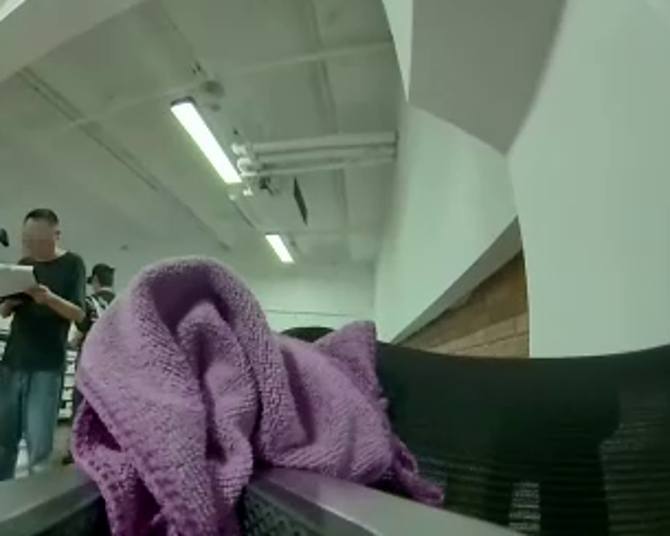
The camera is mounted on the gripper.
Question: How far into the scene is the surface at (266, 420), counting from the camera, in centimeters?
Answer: The camera is 9.4 centimeters from the surface at (266, 420).

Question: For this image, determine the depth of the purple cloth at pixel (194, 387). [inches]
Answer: Depth: 3.5 inches.

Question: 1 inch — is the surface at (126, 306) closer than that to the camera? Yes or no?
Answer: no

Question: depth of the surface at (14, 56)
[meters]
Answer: That's 0.795 meters.

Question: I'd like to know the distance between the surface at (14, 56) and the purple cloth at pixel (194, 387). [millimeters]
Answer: Estimated: 1609 millimeters.

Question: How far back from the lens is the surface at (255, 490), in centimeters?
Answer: Looks like 7.6 centimeters.

